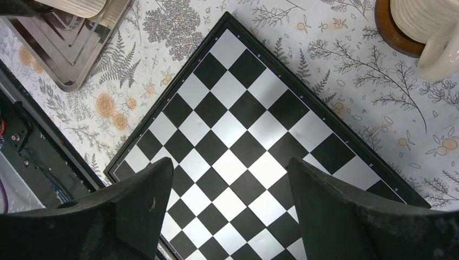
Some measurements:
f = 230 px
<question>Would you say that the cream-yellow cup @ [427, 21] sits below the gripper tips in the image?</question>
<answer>No.</answer>
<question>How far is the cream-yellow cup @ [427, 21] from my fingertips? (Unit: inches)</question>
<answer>The distance separating the cream-yellow cup @ [427, 21] from the fingertips is 8.1in.</answer>
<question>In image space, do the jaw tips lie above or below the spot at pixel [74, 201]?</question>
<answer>In the camera image, the jaw tips are above the spot at pixel [74, 201].</answer>
